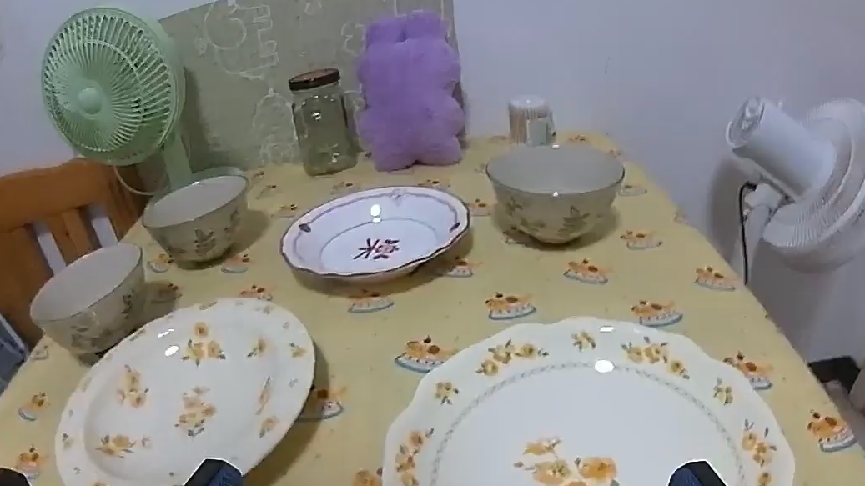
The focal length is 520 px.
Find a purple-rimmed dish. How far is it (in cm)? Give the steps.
Pixel: (372, 235)
Opposite edges: (281, 248), (469, 221)
Size in pixels = √((469 - 281)² + (248 - 221)²) = 190 px
Physical size ≈ 17.4 cm
Depth = focal length × physical size / size in pixels = 520 × 17.4 / 190 = 47.6 cm
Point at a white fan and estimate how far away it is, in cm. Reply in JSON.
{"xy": [831, 167], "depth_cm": 56.5}
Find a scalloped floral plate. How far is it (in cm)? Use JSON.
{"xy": [530, 457], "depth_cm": 27.9}
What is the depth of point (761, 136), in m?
0.574
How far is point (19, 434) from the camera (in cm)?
32.0
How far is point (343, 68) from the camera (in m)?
0.674
